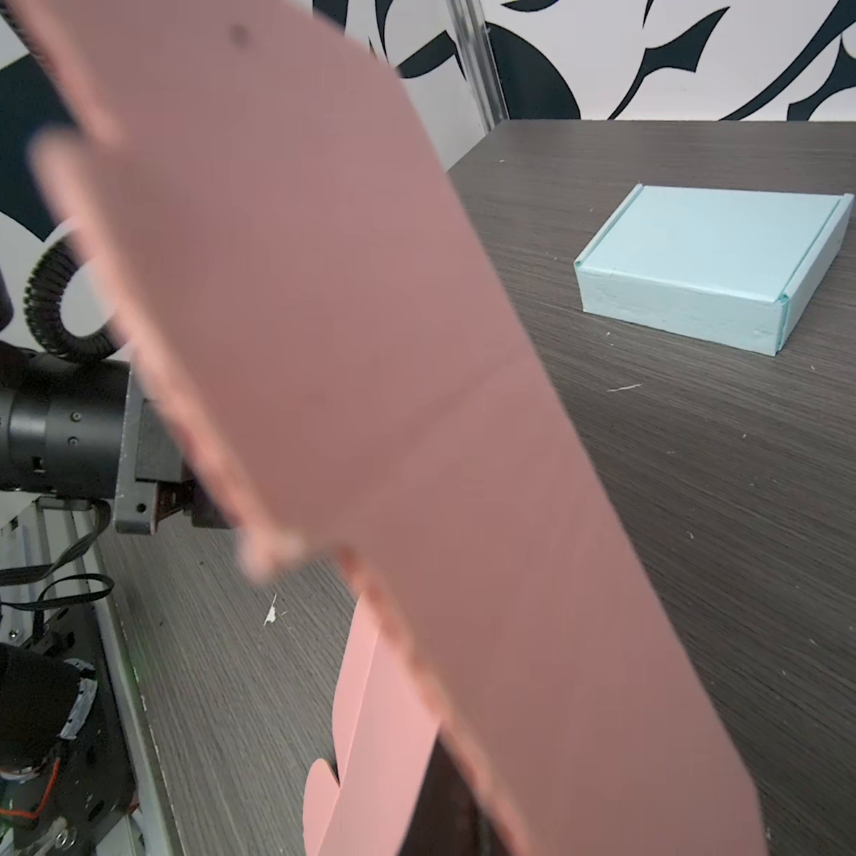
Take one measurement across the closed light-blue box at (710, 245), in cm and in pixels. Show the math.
True size ≈ 11.4 cm
Edges: (690, 337), (724, 189)
Size in pixels = √((724 - 690)² + (337 - 189)²) = 152 px
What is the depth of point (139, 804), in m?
0.293
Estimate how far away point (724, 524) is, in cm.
26.2
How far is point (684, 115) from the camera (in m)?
0.560
